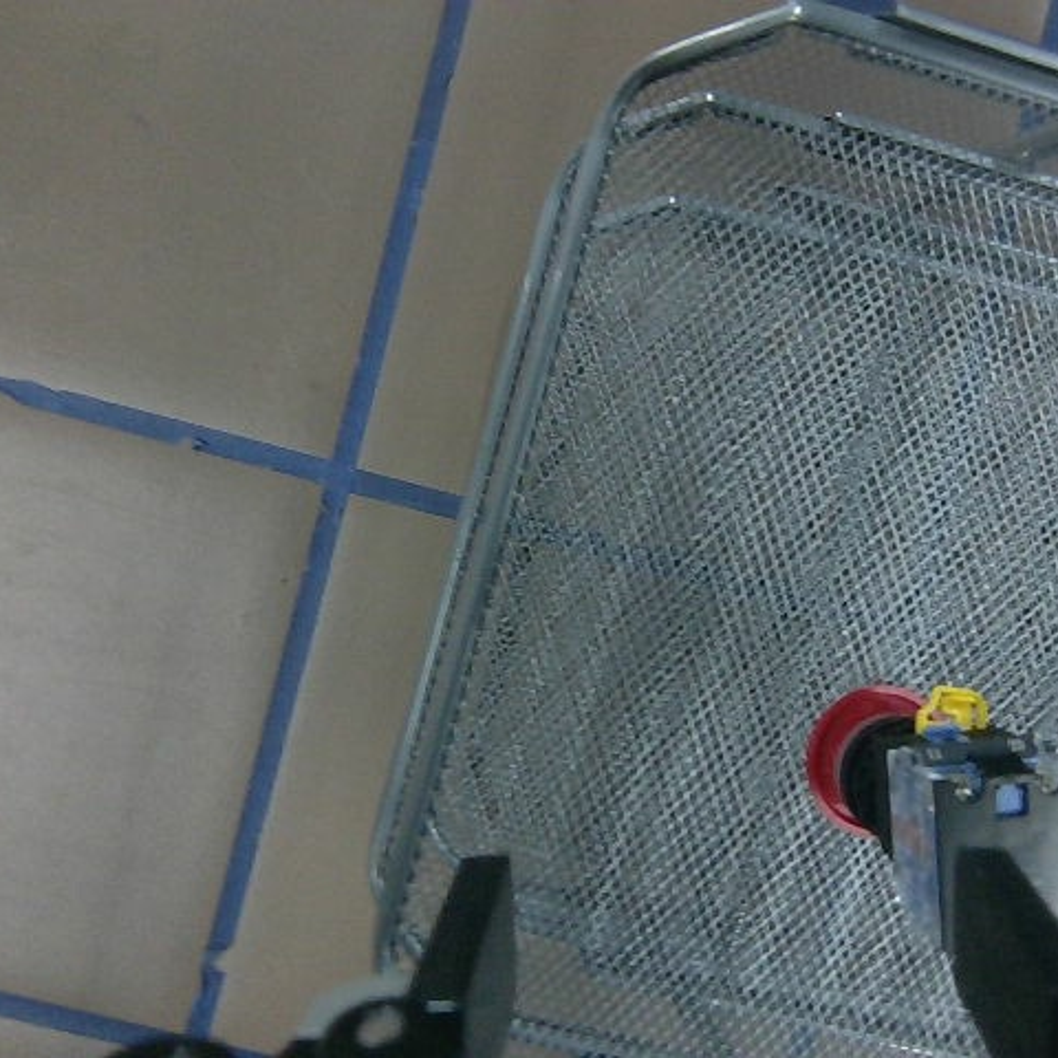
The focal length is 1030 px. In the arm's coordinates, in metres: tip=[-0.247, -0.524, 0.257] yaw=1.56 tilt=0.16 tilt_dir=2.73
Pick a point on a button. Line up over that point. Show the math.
Button: at (854, 763)
Going straight down, the gripper lands at: (648, 696)
Error right in the image ~ 0.059 m
Error up in the image ~ -0.010 m
Image right, in the arm's axes = (cos(yaw), sin(yaw)) = (cos(1.56), sin(1.56)) = (0.011, 1.000)
Image up, in the arm's axes = (-sin(yaw), cos(yaw)) = (-1.000, 0.011)
Move = error right * image right + error up * image up = 0.059 * (0.011, 1.000) + (-0.010) * (-1.000, 0.011) = (0.011, 0.059) m
Goal = tip + move = (-0.247, -0.524) + (0.011, 0.059) = (-0.236, -0.465) m
Distance to move = sqrt(0.011**2 + 0.059**2) = 0.060 m
Lined up before the move (within 0.02 m)? 0.060 >= 0.02, so no
